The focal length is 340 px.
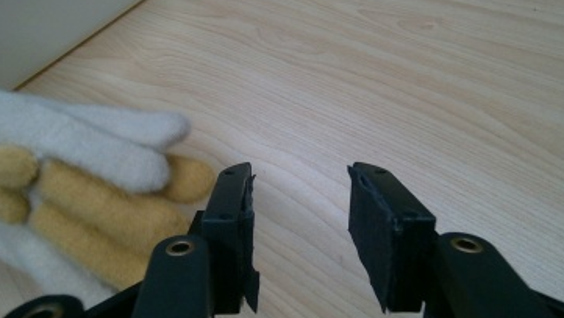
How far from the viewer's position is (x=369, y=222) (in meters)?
0.087

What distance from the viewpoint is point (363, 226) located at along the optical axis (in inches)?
3.61

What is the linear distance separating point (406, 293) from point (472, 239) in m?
0.018

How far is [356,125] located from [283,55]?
0.099 metres

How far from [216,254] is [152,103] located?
242 millimetres

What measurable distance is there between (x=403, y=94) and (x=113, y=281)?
212mm

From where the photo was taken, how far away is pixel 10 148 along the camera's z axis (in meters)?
0.142

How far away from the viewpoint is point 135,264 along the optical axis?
0.143m

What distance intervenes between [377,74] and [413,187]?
0.327 feet

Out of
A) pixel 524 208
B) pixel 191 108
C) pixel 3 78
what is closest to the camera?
pixel 524 208

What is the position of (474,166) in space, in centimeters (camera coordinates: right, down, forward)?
(11.3, 0.4, 20.2)

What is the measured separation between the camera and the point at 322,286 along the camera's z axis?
176 millimetres

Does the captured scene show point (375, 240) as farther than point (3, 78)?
No

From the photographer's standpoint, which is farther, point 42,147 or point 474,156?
point 474,156

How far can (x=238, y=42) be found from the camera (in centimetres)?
31.2

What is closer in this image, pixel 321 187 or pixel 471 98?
pixel 321 187

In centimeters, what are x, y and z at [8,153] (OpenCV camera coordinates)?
(-11.6, -0.2, 14.0)

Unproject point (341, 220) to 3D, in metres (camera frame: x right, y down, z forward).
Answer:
(0.034, 0.035, 0.195)

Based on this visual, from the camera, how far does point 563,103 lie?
0.217 meters

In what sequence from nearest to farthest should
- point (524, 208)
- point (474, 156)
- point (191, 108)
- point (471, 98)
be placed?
point (524, 208), point (474, 156), point (471, 98), point (191, 108)

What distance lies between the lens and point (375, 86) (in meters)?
0.251

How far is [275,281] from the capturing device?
7.13 inches

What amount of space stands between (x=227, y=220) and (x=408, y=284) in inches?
1.66
